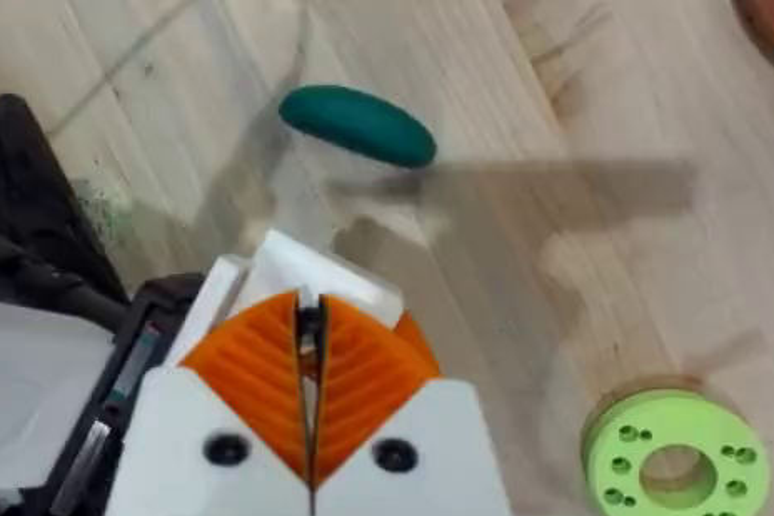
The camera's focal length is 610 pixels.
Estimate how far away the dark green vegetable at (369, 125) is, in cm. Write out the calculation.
True size: about 8.8 cm
Opposite edges: (286, 98), (436, 148)
Apparent size = sqrt((436 - 286)^2 + (148 - 98)^2) = 158 px
Depth = focal length * true size / apparent size = 610 * 8.8 / 158 = 34.0 cm
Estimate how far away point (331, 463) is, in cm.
12.4
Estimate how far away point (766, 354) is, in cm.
32.7
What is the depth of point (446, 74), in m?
0.343
